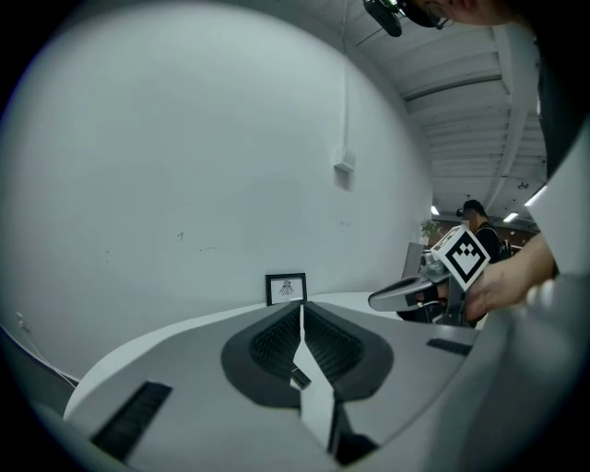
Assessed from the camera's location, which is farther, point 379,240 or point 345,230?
point 379,240

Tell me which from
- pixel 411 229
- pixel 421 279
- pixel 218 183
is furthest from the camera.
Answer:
pixel 411 229

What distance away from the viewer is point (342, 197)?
1.871 ft

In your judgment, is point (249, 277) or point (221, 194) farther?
point (249, 277)

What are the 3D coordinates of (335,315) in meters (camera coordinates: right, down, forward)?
(0.026, 0.053, 0.083)

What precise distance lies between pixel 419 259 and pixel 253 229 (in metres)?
1.34

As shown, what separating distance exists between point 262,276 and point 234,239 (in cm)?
15.1

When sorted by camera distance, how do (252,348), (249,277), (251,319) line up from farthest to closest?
(249,277) > (251,319) > (252,348)

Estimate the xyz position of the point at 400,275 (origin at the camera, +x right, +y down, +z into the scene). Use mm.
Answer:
(935, 353, 1052)

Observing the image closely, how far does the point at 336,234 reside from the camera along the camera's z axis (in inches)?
22.81

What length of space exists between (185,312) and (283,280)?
33.3cm

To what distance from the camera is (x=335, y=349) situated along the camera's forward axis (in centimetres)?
6.5

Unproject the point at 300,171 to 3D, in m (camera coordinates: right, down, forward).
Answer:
(0.014, -0.227, 0.459)

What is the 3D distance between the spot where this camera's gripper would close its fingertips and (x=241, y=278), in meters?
0.36

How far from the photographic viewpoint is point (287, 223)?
46.3cm

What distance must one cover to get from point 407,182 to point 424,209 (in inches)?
26.80

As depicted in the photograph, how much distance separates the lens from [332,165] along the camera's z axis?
0.52 meters

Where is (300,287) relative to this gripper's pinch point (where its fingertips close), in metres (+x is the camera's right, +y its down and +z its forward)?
(0.010, 0.136, 0.383)

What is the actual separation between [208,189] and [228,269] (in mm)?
237

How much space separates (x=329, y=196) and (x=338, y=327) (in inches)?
20.59

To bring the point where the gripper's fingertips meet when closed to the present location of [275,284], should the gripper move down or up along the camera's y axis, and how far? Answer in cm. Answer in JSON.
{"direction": "down", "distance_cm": 11.0}

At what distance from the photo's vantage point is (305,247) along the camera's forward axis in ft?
1.68

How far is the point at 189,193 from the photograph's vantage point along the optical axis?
1.018ft

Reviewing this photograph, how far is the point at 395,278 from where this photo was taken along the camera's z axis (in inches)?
39.13

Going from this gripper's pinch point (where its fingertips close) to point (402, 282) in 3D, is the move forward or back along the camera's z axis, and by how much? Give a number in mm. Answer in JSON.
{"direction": "forward", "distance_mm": 111}

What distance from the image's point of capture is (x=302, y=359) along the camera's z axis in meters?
0.25
